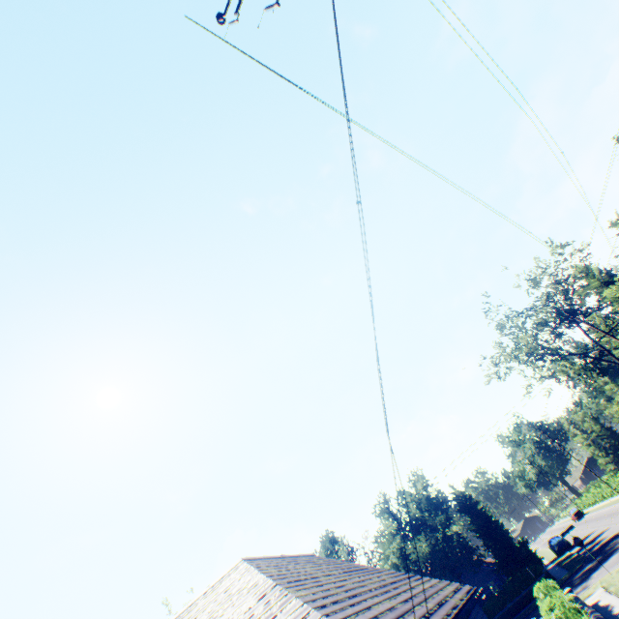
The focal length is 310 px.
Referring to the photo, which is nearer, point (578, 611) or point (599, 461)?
point (578, 611)

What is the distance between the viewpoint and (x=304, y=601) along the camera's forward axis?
6590 mm

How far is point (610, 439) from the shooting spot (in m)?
69.2

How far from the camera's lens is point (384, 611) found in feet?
21.7

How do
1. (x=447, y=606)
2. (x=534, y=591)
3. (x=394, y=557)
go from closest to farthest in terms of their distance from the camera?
(x=447, y=606)
(x=534, y=591)
(x=394, y=557)

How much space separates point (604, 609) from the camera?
14047mm

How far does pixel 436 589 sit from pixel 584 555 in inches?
1136

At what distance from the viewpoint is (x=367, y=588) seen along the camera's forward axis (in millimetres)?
8688

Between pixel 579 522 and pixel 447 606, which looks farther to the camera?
pixel 579 522

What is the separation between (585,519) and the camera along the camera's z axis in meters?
49.9

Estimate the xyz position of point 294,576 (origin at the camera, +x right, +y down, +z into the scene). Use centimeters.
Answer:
(-43, 772, 894)

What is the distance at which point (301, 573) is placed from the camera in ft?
31.7

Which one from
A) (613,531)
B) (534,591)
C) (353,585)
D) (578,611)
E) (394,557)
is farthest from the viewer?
(394,557)

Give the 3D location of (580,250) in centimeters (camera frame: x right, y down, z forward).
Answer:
(3199, -690, 3650)

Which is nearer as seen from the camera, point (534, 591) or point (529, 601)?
point (534, 591)

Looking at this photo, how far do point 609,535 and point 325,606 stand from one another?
1407 inches

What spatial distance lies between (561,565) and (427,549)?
579 inches

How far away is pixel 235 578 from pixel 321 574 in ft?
8.93

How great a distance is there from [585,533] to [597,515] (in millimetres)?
8725

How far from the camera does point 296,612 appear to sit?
639cm

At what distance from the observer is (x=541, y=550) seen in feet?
197

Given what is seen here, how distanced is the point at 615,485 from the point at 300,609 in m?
59.4

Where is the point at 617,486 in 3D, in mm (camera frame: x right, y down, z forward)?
(43421, 25016, 43625)
